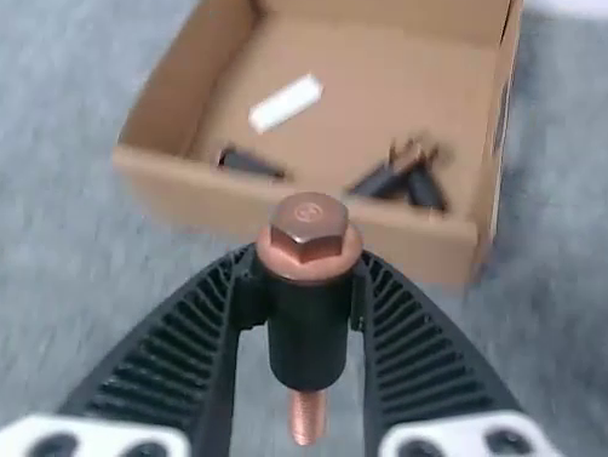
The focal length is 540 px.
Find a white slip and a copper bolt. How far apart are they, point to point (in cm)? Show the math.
White slip: at (286, 101), depth ≈ 37.2 cm
Copper bolt: at (308, 235), depth ≈ 11.1 cm
Gap across the image ≈ 6.5 cm
Depth gap = 37.2 - 11.1 = 26.1 cm
Total distance = √(gap across the image² + depth gap²) = √(6.5² + 26.1²) = 26.9 cm
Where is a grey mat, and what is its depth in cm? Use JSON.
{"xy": [34, 57], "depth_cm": 42.3}
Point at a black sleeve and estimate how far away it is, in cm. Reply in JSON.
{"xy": [305, 343], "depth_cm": 12.2}
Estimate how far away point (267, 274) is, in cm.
11.5
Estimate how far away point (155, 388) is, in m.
0.085
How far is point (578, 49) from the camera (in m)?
0.386
